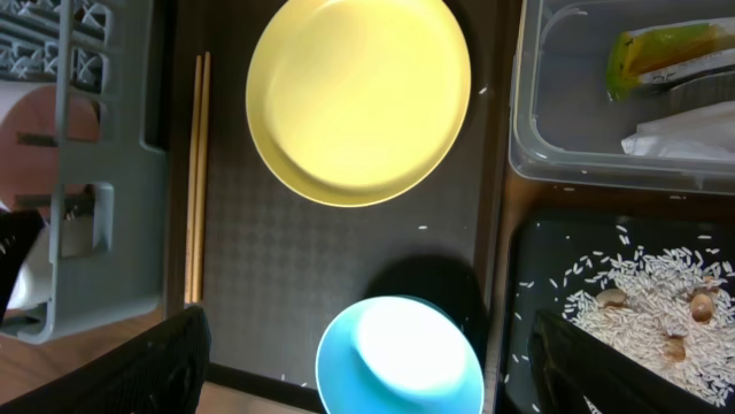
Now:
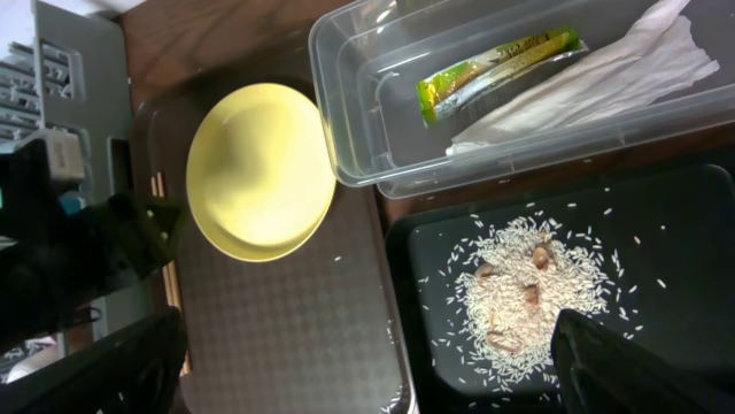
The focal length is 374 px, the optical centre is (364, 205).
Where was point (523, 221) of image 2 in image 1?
[686, 254]
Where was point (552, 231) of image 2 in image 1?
[723, 278]
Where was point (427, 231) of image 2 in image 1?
[552, 229]
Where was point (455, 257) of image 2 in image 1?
[577, 269]
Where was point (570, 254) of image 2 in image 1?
[732, 312]
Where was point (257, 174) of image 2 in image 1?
[347, 92]
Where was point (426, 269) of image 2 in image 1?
[534, 273]
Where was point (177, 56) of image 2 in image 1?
out of view
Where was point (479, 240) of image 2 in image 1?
[617, 260]
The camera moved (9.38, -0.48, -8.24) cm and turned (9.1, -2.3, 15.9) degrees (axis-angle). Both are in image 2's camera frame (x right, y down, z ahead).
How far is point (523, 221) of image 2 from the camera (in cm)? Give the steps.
Same point in image 1: (686, 254)
Lens distortion: small
With the camera's turn undone = (686, 254) rotated by (-9.1, 2.3, -15.9) degrees = (728, 220)
Parallax in x = 728 - 523 = 205 px
Pixels from centre = 728 - 364 = 364 px
Depth = (focal length × move right - pixels from centre × move ahead) / parallax = (374 × 9.38 - 364 × (-8.24)) / 205 = (3508.12 - (-2999.36)) / 205 = 6507.48 / 205 = 31.7 cm
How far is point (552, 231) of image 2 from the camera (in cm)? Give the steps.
Same point in image 1: (723, 278)
Lens distortion: small
With the camera's turn undone = (723, 278) rotated by (-9.1, 2.3, -15.9) degrees = (777, 233)
Parallax in x = 777 - 552 = 225 px
Pixels from centre = 777 - 364 = 413 px
Depth = (focal length × move right - pixels from centre × move ahead) / parallax = (374 × 9.38 - 413 × (-8.24)) / 225 = (3508.12 - (-3403.12)) / 225 = 6911.24 / 225 = 30.7 cm
